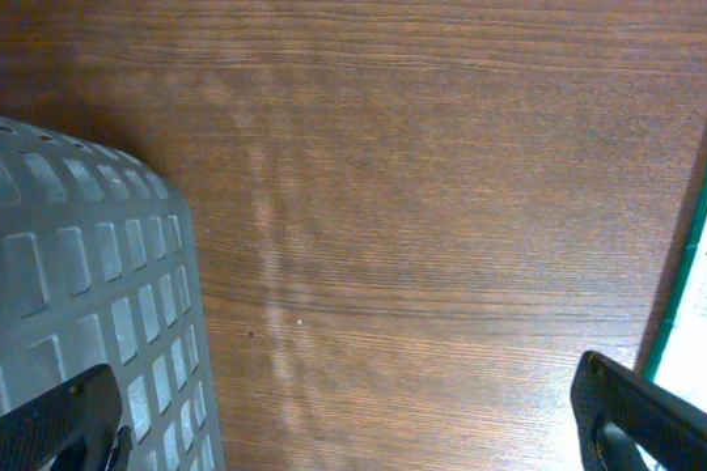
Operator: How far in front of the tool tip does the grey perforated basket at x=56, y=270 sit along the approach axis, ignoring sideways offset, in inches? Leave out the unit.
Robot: 2.4
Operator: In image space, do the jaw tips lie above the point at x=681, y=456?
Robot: yes
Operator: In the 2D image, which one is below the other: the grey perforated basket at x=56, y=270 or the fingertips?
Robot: the fingertips
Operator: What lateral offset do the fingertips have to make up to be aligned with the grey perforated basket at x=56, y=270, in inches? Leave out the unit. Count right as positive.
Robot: -3.9
